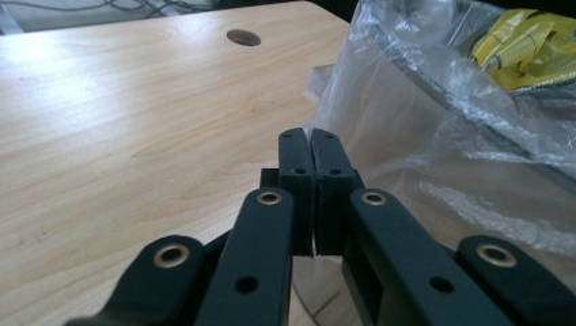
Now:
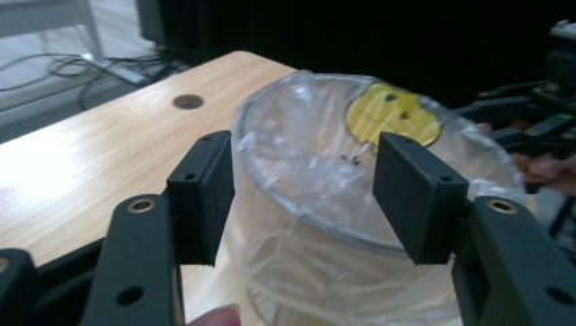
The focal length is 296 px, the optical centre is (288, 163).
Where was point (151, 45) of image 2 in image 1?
out of view
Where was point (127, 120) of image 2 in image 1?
[173, 40]
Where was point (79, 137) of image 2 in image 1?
[118, 45]
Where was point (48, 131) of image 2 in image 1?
[86, 31]
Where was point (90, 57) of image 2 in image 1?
out of view
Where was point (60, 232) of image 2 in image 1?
[74, 139]
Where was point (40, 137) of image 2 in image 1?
[76, 35]
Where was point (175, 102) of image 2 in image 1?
[229, 35]
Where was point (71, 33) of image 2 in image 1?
out of view
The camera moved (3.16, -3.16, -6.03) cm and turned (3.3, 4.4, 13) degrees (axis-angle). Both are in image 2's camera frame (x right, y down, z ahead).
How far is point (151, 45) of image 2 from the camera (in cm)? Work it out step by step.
Match in image 1: out of view, so can't triangulate
Depth by eye: about 204.0 cm
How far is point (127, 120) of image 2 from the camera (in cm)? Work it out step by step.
Match in image 1: (173, 40)
Lens distortion: small
Corrected for the turn = (173, 40) rotated by (-3.3, -4.4, -13) degrees = (125, 87)
Parallax in y = 87 - 120 = -33 px
Pixels from centre = 87 - 163 = -76 px
Depth = (focal length * move down - pixels from centre * move ahead) / parallax = (296 * (-3.16) - (-76) * (-6.03)) / (-33) = (-935.36 - 458.28) / (-33) = -1393.64 / (-33) = 42.2 cm
